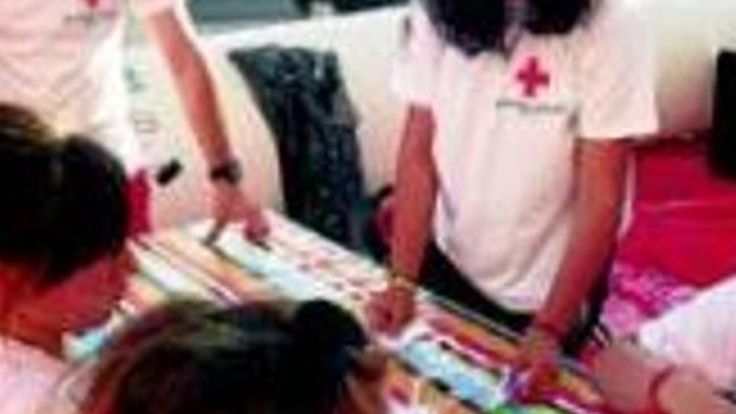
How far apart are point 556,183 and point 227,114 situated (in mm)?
2113

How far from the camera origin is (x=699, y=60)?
18.2 feet

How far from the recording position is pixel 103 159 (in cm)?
151

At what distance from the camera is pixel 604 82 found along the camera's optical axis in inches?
79.4

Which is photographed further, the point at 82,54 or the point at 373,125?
the point at 373,125

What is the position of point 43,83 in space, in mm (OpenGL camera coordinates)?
(-549, 209, -2407)

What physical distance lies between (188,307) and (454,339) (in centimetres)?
100

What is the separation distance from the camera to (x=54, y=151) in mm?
1472

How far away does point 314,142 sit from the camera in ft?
13.9

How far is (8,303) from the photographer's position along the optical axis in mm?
1450

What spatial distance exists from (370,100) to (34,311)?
3027 mm

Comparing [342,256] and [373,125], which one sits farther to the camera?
[373,125]

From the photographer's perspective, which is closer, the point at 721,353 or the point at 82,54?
the point at 721,353

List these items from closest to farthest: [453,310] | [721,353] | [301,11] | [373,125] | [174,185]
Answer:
1. [721,353]
2. [453,310]
3. [174,185]
4. [373,125]
5. [301,11]

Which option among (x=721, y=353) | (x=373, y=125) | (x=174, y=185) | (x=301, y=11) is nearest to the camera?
(x=721, y=353)

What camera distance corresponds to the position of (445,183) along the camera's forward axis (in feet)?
7.26

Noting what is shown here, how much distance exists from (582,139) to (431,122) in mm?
261

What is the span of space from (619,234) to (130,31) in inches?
103

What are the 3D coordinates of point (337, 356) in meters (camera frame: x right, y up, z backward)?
(-0.02, -0.11, -1.09)

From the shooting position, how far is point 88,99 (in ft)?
8.07

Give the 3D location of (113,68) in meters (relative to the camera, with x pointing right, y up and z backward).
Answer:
(-0.46, 0.25, -2.54)

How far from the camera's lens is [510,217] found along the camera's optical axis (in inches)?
84.1

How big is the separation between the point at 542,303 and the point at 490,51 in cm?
39
